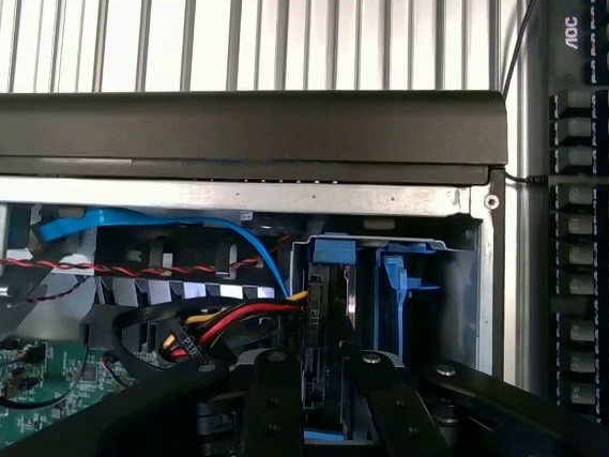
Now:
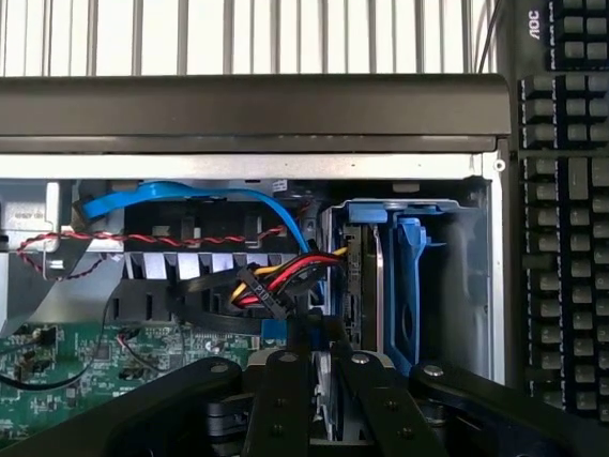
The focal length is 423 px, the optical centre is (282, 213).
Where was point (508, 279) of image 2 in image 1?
[535, 322]
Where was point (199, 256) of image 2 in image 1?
[170, 284]
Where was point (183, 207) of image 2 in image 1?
[158, 230]
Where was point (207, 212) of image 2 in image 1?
[181, 237]
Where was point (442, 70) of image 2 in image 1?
[464, 83]
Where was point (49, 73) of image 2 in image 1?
[56, 86]
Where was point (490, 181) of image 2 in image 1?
[480, 220]
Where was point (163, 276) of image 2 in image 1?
[134, 303]
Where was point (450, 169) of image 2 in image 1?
[430, 205]
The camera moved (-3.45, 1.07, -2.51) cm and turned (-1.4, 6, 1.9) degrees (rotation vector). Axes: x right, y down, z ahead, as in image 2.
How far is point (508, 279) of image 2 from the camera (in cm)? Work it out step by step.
In image 1: (535, 322)
Lens distortion: small
Corrected for the turn = (535, 322) rotated by (1.4, -6, -1.9) degrees = (480, 298)
Shift in x = 480 − 508 = -28 px
Pixels from centre = 480 − 282 = 198 px
Depth = (focal length × move right − pixels from centre × move ahead) ÷ shift = (423 × (-3.45) − 198 × (-2.51)) ÷ (-28) = (-1459.35 − (-496.98)) ÷ (-28) = -962.37 ÷ (-28) = 34.4 cm
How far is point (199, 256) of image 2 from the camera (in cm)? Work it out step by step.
In image 1: (170, 284)
Lens distortion: small
Corrected for the turn = (170, 284) rotated by (1.4, -6, -1.9) degrees = (124, 280)
Shift in x = 124 − 199 = -75 px
Pixels from centre = 124 − 282 = -158 px
Depth = (focal length × move right − pixels from centre × move ahead) ÷ shift = (423 × (-3.45) − (-158) × (-2.51)) ÷ (-75) = (-1459.35 − 396.58) ÷ (-75) = -1855.93 ÷ (-75) = 24.7 cm
